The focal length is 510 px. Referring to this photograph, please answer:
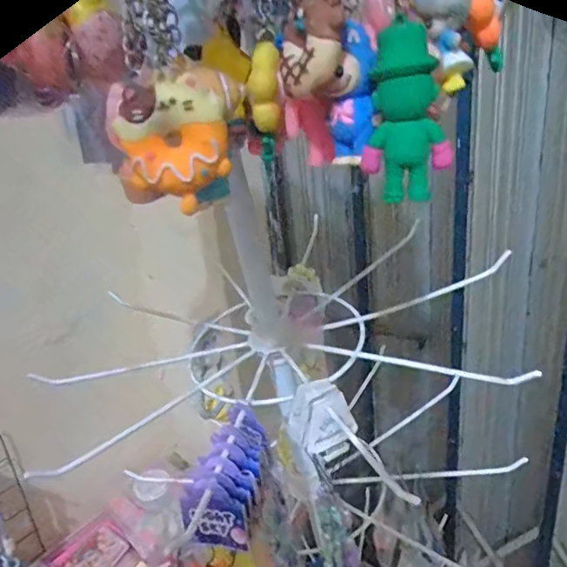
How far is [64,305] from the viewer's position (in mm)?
767

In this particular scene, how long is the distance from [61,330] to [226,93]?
71.7 cm

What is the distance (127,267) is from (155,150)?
2.420 feet

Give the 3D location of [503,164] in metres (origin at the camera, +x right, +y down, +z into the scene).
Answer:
(0.310, -0.167, 0.722)

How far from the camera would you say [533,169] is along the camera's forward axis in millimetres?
732

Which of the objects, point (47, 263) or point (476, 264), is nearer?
point (47, 263)

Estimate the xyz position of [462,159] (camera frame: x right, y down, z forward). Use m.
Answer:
(0.238, -0.165, 0.681)

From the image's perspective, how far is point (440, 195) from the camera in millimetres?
809

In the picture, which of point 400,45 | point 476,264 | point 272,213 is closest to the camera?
point 400,45

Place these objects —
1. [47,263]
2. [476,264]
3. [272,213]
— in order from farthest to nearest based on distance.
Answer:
[272,213] > [476,264] > [47,263]

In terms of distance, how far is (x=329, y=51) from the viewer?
18.4 cm

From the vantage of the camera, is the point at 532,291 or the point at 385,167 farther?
the point at 532,291

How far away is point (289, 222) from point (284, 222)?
0.41 inches

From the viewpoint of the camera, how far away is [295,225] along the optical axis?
3.025 feet

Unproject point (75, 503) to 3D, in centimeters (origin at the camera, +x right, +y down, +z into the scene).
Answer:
(-36.3, 38.4, 89.3)

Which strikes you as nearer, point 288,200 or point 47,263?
point 47,263

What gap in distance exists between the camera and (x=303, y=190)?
90.3cm

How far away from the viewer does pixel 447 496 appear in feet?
3.016

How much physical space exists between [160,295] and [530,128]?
70.0 centimetres

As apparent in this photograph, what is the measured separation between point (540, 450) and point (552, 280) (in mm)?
307

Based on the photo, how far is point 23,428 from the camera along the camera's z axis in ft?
2.679

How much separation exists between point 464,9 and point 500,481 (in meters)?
0.911

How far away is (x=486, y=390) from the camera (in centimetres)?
85.4
